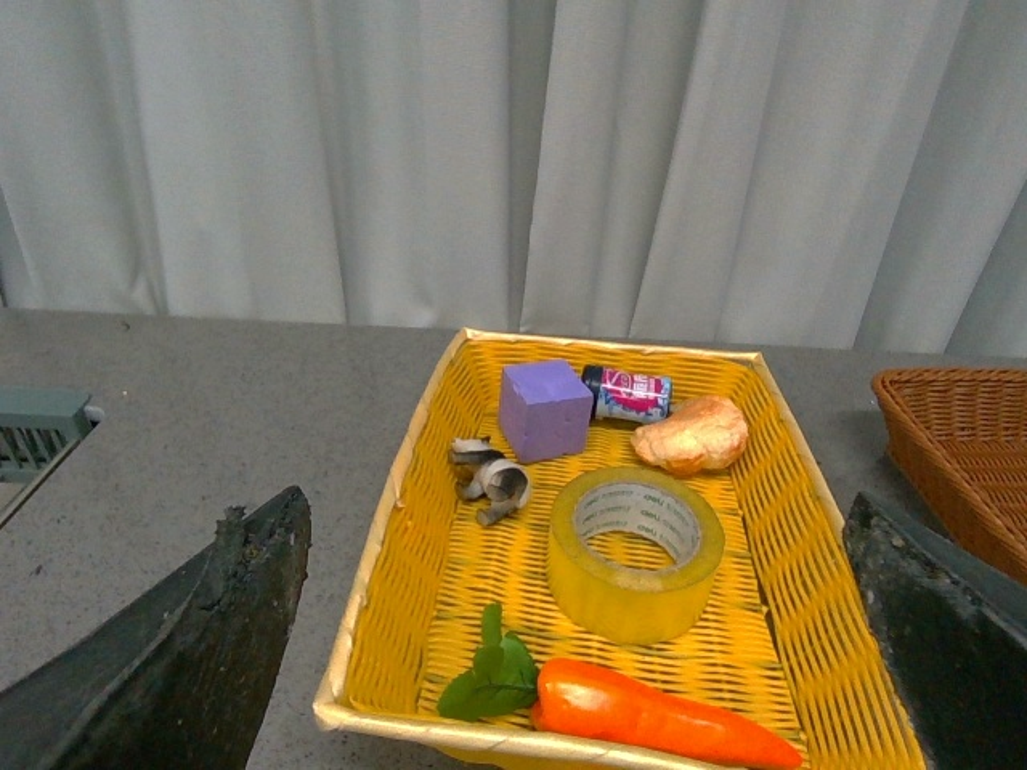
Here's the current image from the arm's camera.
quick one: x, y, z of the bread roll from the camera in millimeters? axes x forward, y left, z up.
(494, -147, -33)
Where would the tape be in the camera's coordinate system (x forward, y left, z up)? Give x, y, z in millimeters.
(371, -68, -123)
